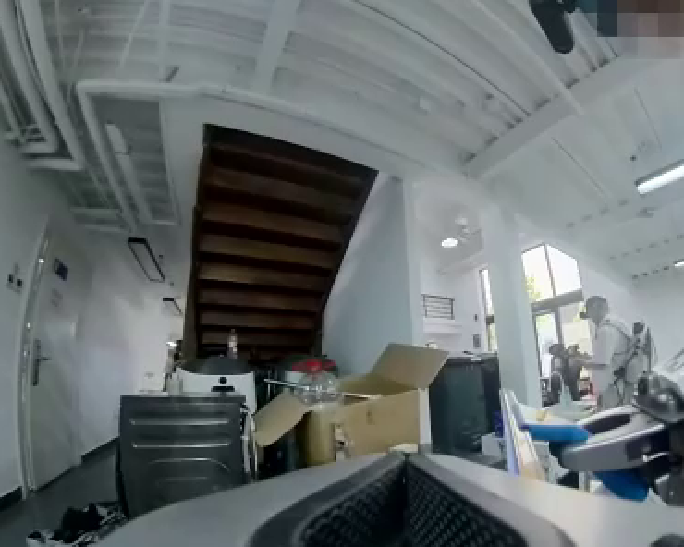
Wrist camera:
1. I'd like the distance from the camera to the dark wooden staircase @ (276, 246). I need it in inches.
It's 99.1 in away.
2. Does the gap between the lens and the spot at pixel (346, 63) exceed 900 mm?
Yes
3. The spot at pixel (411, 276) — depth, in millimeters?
1836 mm from the camera.
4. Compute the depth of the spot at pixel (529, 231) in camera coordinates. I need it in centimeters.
It's about 263.4 cm away.
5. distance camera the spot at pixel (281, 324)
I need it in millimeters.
I'd estimate 3005 mm.
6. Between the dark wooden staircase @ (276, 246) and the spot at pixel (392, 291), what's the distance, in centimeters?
approx 114.5 cm
